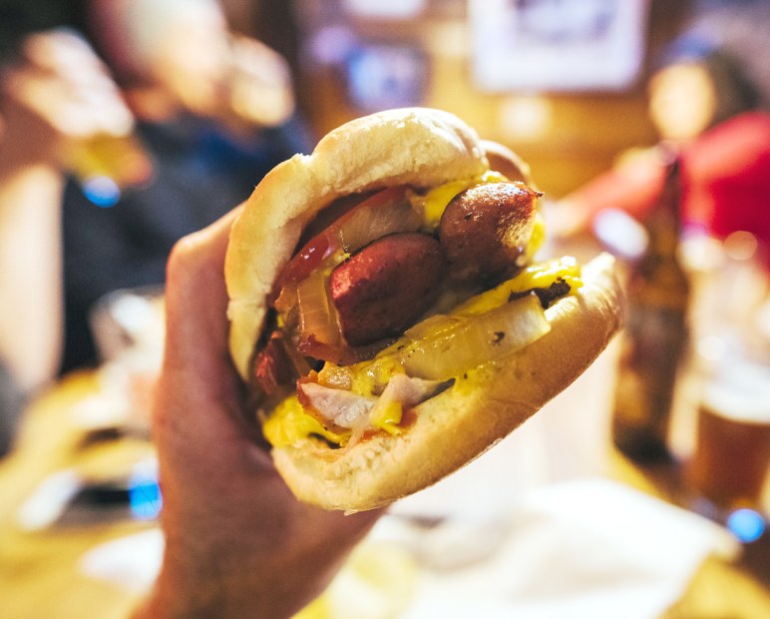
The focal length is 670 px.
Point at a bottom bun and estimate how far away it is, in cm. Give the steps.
Pixel: (464, 409)
Endpoints: (308, 502), (619, 310)
Apparent span = √((619 - 308)² + (502 - 310)²) = 365 px
Real span ≈ 11.5 cm
Depth = focal length × real span / apparent span = 670 × 11.5 / 365 = 21.1 cm
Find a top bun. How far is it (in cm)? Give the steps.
Pixel: (326, 182)
Endpoints: (226, 282), (446, 112)
Apparent span = √((446 - 226)² + (282 - 112)²) = 278 px
Real span ≈ 9.2 cm
Depth = focal length × real span / apparent span = 670 × 9.2 / 278 = 22.2 cm
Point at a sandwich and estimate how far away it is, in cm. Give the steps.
Pixel: (402, 306)
Endpoints: (297, 494), (495, 144)
Apparent span = √((495 - 297)² + (494 - 144)²) = 402 px
Real span ≈ 13.5 cm
Depth = focal length × real span / apparent span = 670 × 13.5 / 402 = 22.5 cm
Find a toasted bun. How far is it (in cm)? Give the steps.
Pixel: (471, 395)
Endpoints: (330, 135), (468, 458)
Apparent span = √((468 - 330)² + (458 - 135)²) = 351 px
Real span ≈ 11.5 cm
Depth = focal length × real span / apparent span = 670 × 11.5 / 351 = 22.0 cm
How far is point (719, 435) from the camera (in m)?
0.338
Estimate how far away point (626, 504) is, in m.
0.337
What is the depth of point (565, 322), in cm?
21.7
